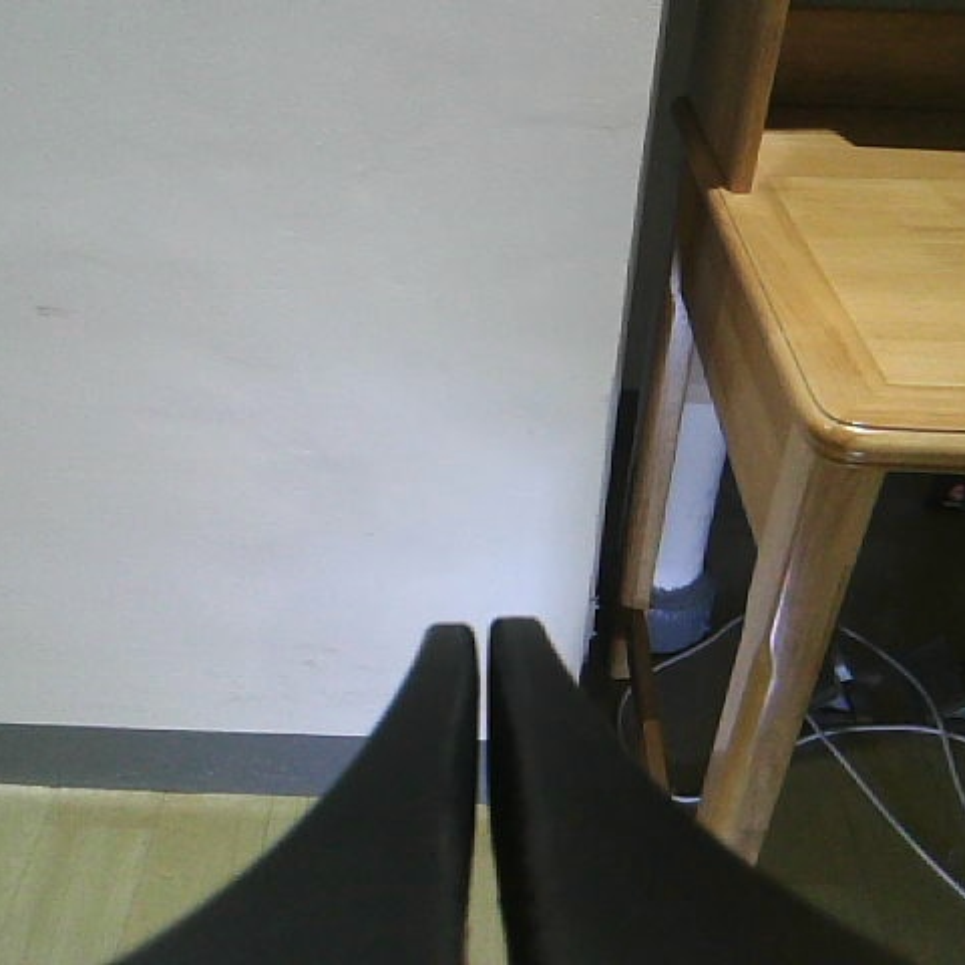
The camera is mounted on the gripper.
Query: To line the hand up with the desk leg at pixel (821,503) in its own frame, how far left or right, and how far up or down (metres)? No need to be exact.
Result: right: 0.19 m; down: 0.16 m
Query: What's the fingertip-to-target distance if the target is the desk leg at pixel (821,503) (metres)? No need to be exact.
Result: 0.45 m
